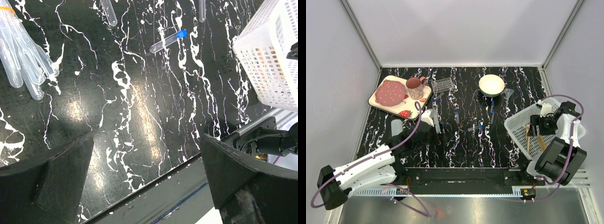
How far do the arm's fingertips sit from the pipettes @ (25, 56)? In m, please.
0.158m
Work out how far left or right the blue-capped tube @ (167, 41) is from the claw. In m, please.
0.032m right
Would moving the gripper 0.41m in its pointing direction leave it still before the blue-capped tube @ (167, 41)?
no
